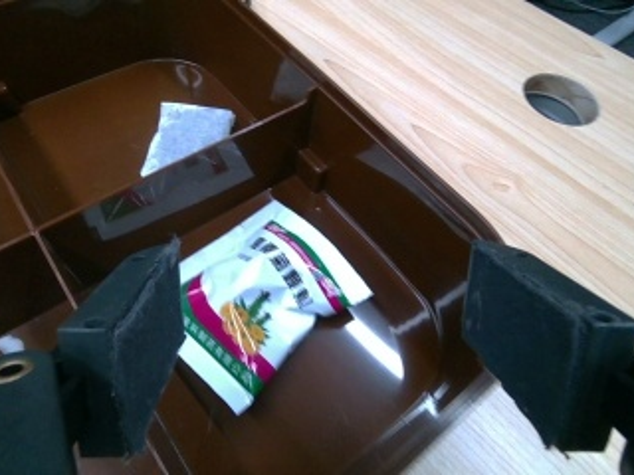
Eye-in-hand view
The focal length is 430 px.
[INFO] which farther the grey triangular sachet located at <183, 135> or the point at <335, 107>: The grey triangular sachet located at <183, 135>.
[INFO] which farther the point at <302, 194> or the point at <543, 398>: The point at <302, 194>.
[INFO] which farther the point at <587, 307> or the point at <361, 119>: The point at <361, 119>.
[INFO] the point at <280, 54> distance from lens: 20.1 centimetres.
